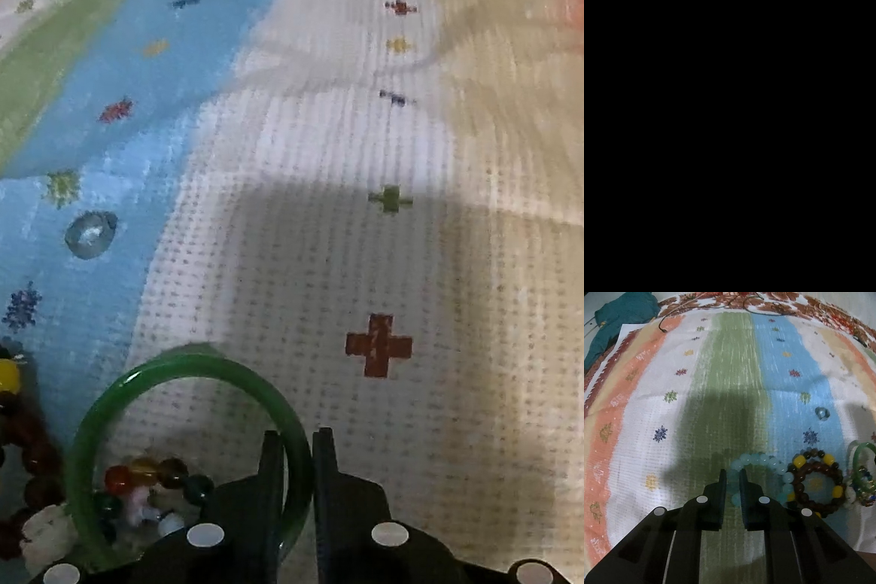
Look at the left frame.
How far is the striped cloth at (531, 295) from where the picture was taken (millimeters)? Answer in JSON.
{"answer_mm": 143}
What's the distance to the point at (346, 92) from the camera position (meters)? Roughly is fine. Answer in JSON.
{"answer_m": 0.20}
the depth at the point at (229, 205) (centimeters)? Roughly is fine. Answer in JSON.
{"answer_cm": 17}
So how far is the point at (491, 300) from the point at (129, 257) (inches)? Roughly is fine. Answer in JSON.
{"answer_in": 5}
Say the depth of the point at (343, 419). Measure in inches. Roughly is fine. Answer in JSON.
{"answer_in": 5}
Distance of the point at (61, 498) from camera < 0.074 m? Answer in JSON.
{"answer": false}
